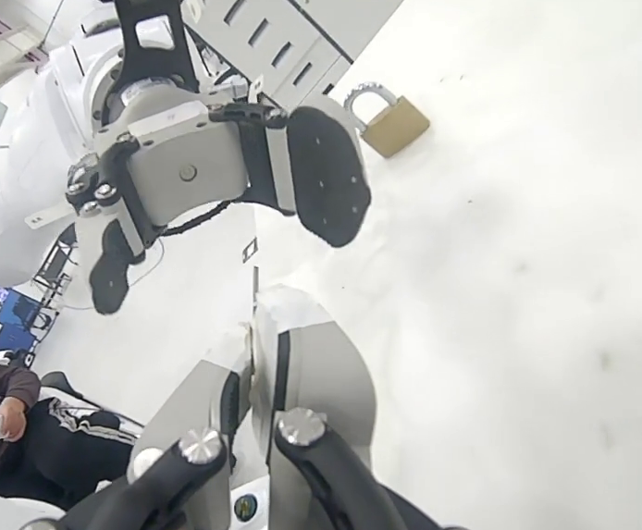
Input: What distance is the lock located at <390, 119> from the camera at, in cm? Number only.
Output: 37.3
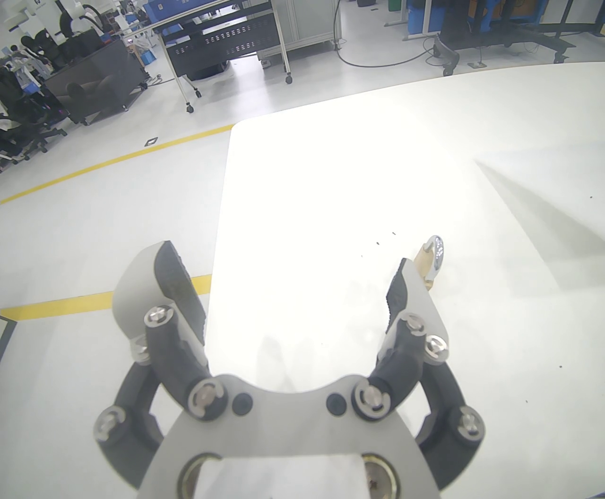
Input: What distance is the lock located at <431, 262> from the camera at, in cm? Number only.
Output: 18.7
